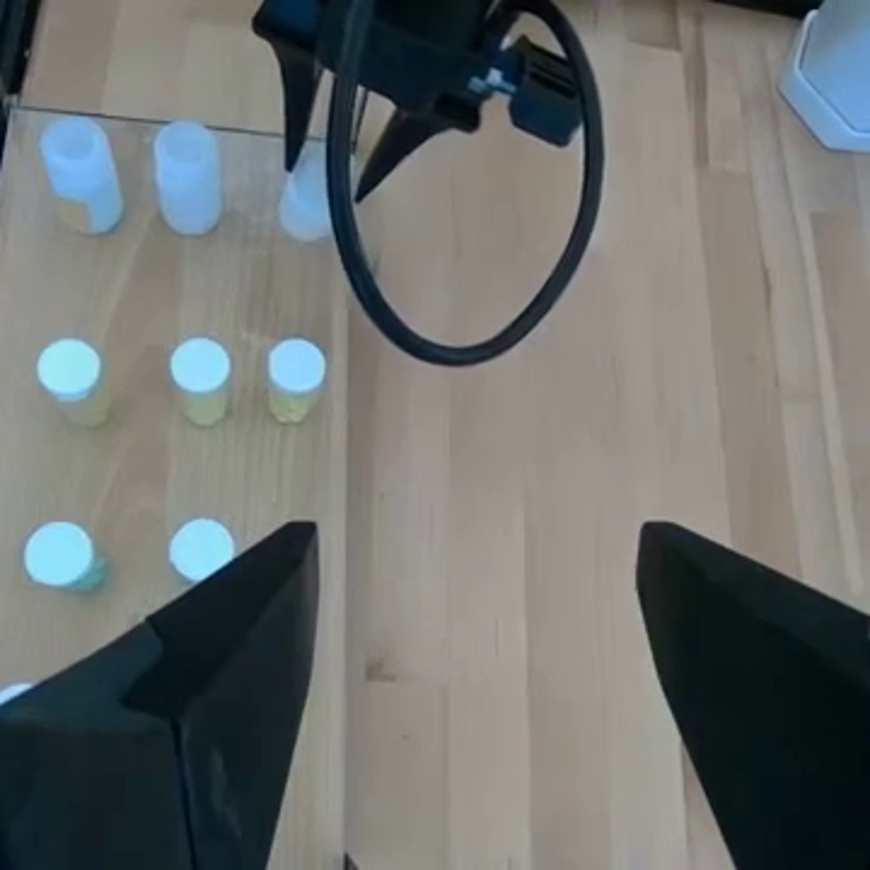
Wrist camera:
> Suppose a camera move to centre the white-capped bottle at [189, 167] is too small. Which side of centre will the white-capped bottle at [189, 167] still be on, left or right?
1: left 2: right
1
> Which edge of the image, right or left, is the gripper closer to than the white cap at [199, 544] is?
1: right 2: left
1
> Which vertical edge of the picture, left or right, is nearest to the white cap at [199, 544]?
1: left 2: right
1
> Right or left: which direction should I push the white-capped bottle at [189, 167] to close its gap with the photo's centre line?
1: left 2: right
2
